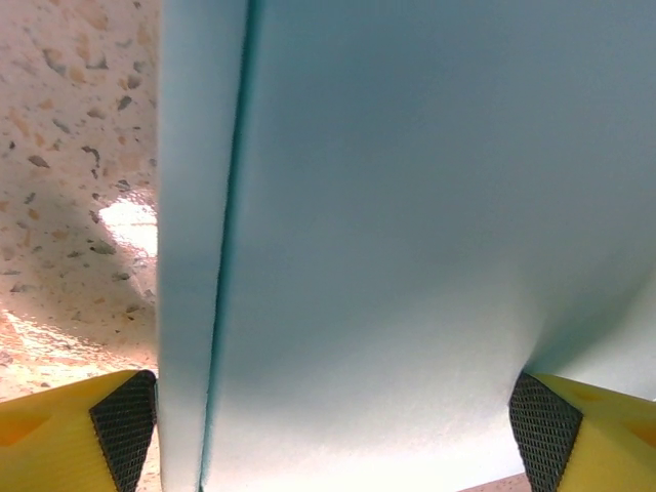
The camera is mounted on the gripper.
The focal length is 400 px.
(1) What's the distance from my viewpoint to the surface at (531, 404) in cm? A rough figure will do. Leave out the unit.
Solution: 8
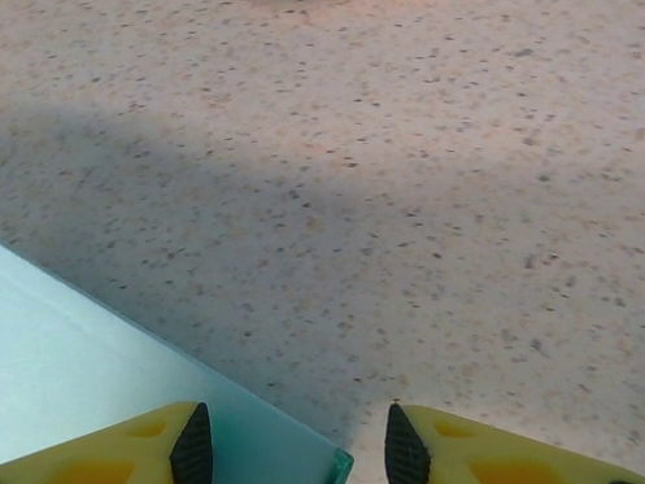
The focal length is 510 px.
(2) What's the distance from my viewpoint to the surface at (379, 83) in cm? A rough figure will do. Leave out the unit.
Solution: 23
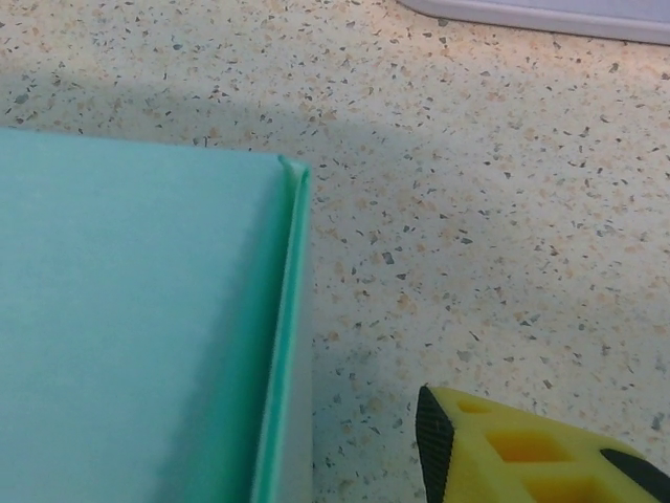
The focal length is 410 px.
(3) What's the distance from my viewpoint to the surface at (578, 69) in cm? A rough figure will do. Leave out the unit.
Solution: 16
